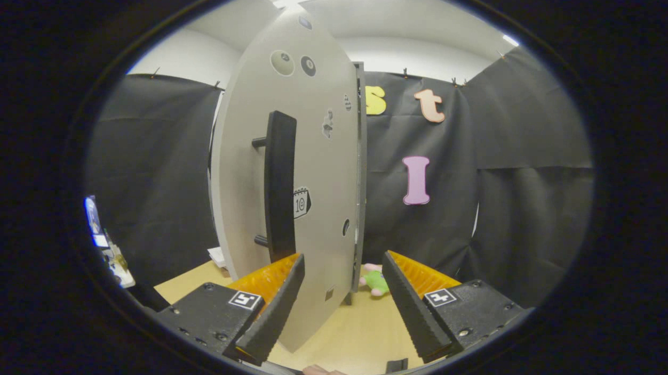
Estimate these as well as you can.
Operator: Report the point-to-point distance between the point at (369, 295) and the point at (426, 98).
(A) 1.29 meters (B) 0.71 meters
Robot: A
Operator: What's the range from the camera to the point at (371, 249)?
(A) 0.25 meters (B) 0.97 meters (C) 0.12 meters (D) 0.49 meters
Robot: B
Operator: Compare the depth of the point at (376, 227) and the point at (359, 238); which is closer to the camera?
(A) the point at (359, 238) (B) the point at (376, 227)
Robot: A
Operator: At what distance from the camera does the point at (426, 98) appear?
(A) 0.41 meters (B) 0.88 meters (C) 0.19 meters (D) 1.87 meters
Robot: B
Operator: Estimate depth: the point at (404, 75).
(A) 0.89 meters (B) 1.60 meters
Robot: A
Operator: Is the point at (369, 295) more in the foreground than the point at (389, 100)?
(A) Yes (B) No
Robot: A
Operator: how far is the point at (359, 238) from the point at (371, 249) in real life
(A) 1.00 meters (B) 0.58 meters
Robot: B
